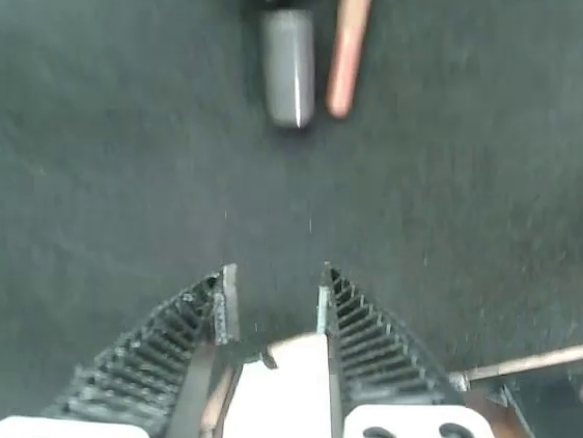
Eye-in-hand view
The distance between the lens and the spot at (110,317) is 8.6 in.
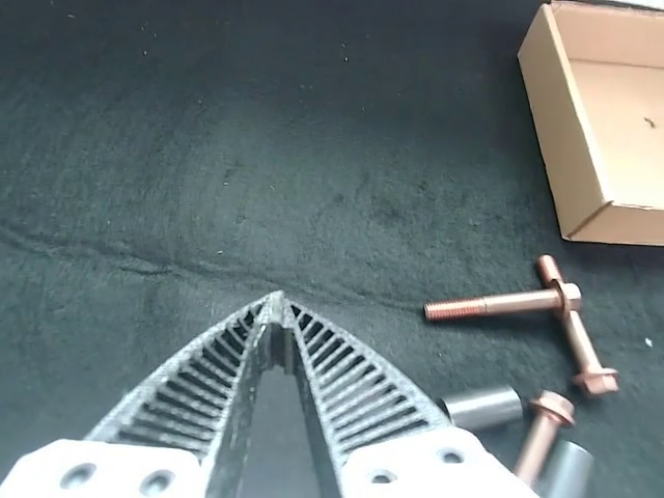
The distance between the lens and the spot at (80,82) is 11.1 in.
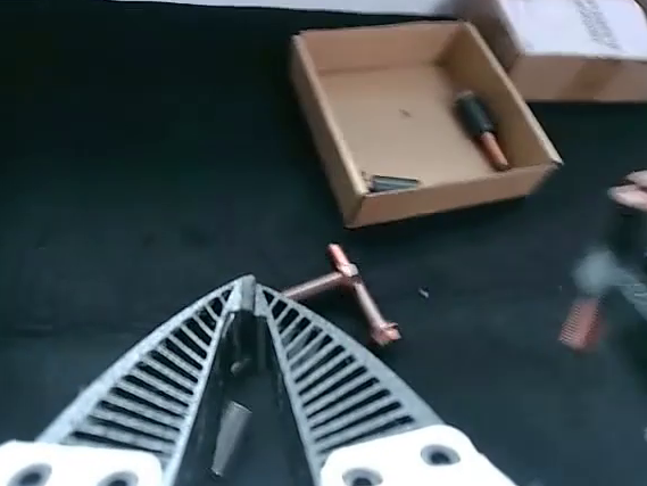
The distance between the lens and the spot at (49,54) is 14.4 in.
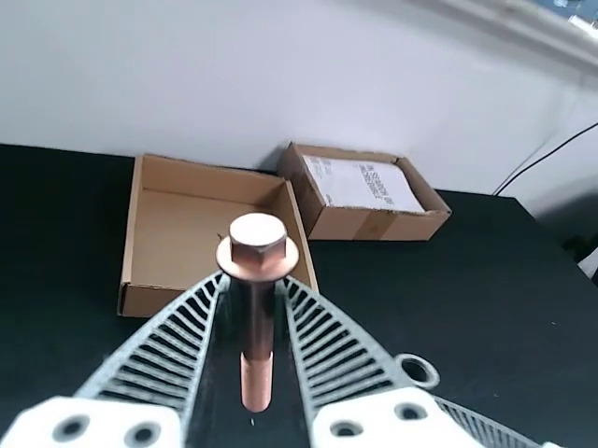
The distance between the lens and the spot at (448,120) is 26.6 in.
